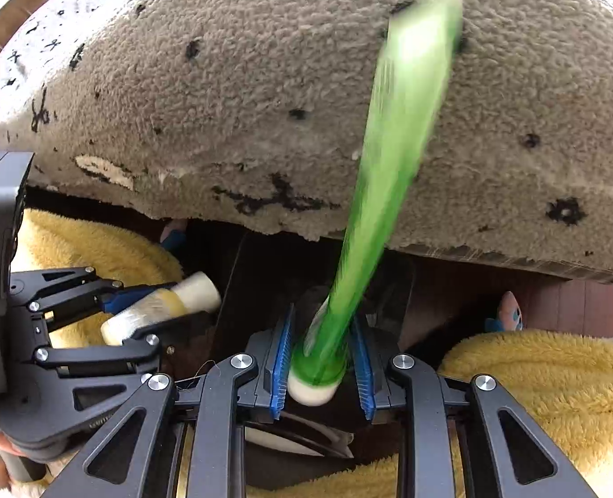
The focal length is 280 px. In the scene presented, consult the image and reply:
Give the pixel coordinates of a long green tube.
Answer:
(391, 160)

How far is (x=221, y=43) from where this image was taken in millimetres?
90

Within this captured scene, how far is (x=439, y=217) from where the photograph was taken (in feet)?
0.504

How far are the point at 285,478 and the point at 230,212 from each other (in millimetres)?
293

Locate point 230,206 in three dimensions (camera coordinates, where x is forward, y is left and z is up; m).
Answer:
(0.228, 0.065, 0.036)

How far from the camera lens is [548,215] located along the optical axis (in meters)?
0.111

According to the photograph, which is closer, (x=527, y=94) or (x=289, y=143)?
(x=527, y=94)

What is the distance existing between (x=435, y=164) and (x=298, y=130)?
0.067 meters

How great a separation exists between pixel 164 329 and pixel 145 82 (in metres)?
0.136

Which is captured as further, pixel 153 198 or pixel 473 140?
pixel 153 198

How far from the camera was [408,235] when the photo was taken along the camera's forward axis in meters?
0.187

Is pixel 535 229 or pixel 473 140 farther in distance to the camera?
pixel 535 229

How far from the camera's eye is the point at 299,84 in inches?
3.89

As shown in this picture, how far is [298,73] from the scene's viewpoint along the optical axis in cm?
9.5

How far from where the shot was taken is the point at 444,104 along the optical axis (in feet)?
0.279

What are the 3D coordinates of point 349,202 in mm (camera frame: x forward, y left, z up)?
(171, -27, 29)

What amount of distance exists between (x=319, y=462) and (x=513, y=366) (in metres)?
0.237

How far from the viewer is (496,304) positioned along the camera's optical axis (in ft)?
1.210
